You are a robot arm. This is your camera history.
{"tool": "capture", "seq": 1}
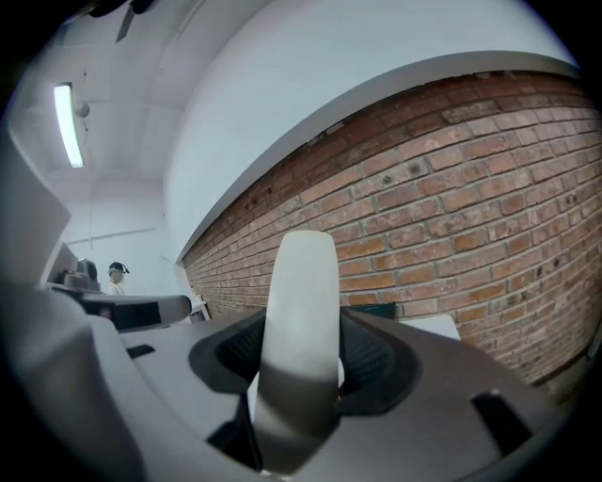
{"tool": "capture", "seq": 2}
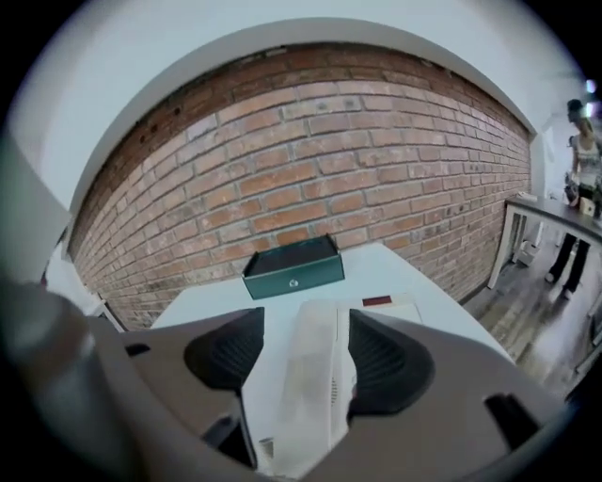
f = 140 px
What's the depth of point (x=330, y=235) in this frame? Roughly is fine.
Approximately 455 mm.
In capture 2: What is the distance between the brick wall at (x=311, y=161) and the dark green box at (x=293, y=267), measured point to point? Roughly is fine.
Roughly 297 mm in a straight line.
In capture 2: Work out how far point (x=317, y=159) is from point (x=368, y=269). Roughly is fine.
Looks like 336 mm.
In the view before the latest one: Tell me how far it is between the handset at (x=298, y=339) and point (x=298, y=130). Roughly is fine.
Estimated: 498 mm.
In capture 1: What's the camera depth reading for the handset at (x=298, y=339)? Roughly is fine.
Looks like 76 mm.
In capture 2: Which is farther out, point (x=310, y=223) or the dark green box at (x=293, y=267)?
Looks like point (x=310, y=223).
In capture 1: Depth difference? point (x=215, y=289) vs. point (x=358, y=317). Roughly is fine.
1181 mm behind.
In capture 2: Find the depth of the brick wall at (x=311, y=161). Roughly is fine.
That's 378 mm.
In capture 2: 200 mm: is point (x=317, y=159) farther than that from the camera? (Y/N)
Y
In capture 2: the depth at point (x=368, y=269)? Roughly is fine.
356 mm.
